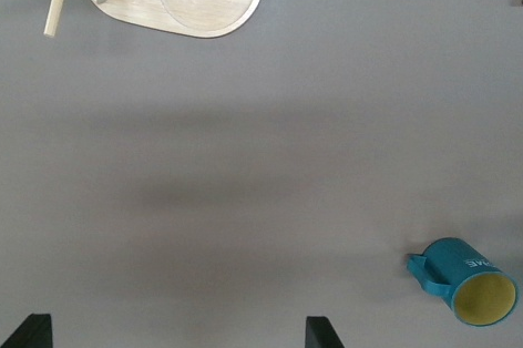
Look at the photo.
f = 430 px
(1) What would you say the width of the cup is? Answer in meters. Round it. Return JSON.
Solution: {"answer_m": 0.08}
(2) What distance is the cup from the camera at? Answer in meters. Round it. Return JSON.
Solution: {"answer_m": 0.54}
